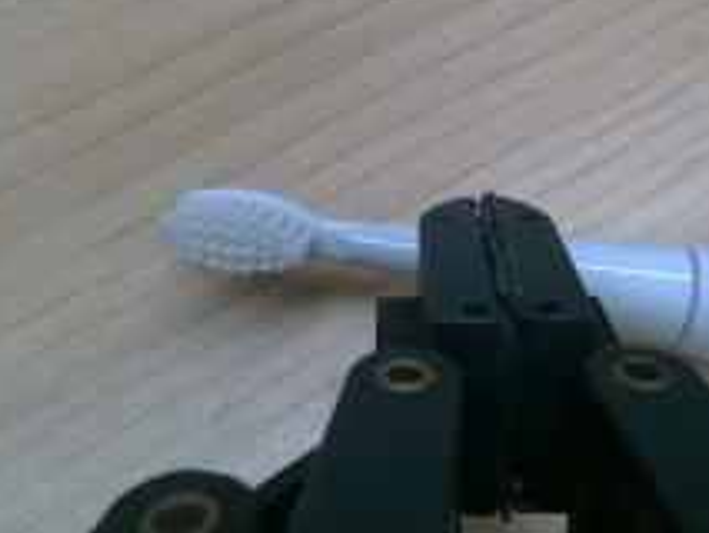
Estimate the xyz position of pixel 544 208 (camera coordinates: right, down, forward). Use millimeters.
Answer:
(35, -11, 131)

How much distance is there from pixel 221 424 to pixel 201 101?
6.3 centimetres

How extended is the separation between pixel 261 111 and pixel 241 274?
0.112 feet

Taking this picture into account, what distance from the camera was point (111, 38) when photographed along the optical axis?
0.15 meters

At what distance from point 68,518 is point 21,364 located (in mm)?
27

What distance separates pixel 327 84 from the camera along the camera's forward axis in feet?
0.47

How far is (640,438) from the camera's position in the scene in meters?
0.06

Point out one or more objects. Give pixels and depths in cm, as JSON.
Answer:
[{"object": "bristles", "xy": [234, 228], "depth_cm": 11.2}]

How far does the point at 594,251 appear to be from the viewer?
3.81 inches

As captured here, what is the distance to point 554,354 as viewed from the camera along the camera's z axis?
76mm

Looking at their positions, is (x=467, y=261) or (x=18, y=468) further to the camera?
(x=18, y=468)

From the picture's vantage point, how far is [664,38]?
0.14 metres

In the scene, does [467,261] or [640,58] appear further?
[640,58]

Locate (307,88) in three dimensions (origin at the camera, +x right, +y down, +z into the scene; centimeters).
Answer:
(-0.9, -3.6, 14.3)

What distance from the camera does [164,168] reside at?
0.14 metres

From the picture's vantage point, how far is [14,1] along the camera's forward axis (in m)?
0.15

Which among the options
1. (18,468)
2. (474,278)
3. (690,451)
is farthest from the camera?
(18,468)

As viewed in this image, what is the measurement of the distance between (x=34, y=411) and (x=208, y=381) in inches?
1.09
